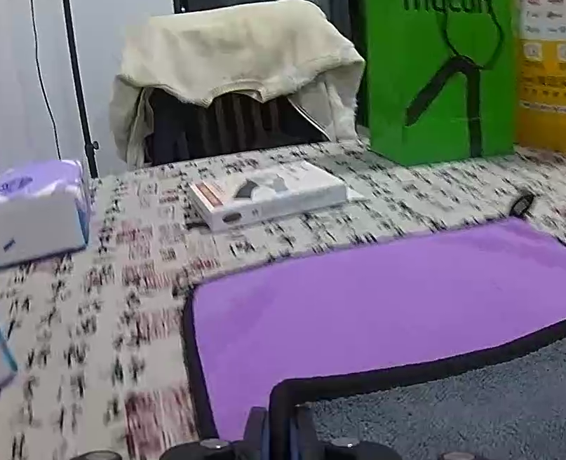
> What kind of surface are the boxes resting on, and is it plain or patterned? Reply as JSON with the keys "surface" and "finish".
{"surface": "table", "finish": "patterned"}
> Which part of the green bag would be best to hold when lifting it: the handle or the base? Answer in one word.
Handle
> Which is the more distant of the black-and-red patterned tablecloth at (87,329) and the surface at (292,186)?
the surface at (292,186)
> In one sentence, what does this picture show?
A partly folded purple and grey cloth with black edging lies on a patterned table, with boxes, a green bag and a chair with a cream garment draped over it behind.
